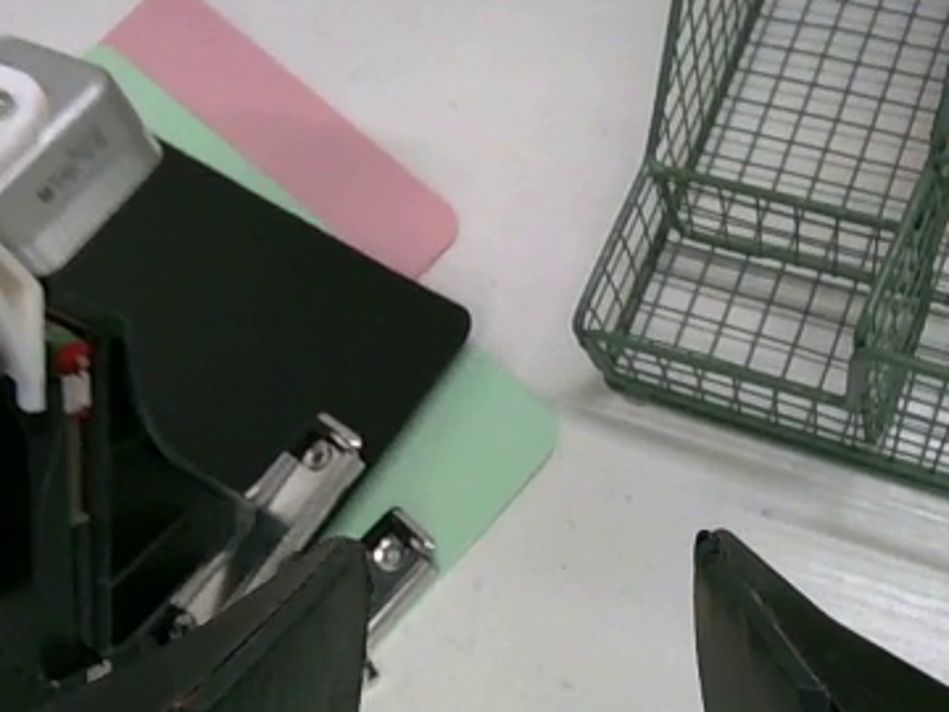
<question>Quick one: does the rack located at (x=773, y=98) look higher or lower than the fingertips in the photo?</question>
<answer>The rack located at (x=773, y=98) is higher in the photo.</answer>
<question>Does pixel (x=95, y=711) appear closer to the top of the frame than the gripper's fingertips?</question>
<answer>No.</answer>
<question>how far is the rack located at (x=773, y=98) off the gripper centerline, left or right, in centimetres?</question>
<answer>Roughly 8.4 cm right.</answer>
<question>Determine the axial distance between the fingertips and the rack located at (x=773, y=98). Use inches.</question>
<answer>I'd say 10.3 in.</answer>
